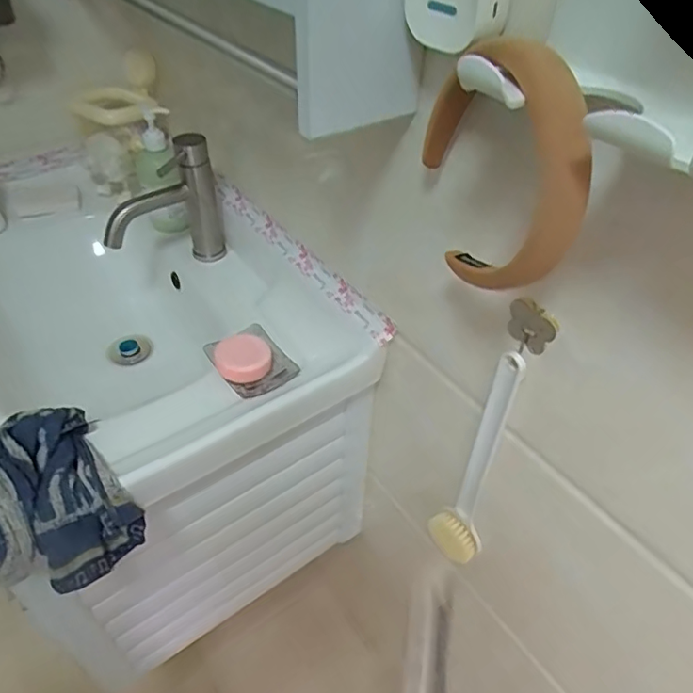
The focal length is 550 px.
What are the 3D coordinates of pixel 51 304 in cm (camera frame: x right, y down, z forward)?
(-56.0, -8.0, 104.4)

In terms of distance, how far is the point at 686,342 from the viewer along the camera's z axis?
1.194 ft

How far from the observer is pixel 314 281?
72.4 cm

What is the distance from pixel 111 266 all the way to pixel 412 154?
0.656m

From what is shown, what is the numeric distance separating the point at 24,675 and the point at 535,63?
138.9cm

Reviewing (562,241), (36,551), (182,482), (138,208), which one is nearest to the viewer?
(562,241)

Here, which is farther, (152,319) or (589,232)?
(152,319)

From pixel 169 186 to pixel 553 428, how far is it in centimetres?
57.8

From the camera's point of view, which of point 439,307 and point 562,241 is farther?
point 439,307

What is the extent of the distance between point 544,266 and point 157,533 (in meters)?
0.516

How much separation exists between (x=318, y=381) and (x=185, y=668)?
861mm

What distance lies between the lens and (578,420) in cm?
46.0

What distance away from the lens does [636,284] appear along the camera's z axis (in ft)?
1.234

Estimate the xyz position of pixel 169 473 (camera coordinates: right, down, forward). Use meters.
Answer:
(-0.175, 0.125, 0.543)

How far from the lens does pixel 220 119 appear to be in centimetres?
93.5

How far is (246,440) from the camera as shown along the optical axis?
588mm

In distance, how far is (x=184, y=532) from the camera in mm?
662

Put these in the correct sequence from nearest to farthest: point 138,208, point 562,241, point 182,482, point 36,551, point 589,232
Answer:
point 562,241 → point 589,232 → point 36,551 → point 182,482 → point 138,208

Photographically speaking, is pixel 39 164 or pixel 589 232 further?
pixel 39 164

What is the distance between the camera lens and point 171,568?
0.689 meters

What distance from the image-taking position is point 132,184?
97.3cm

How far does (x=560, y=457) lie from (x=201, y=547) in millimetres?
461

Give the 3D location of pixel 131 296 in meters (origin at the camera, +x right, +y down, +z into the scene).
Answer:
(-0.403, -0.094, 1.030)
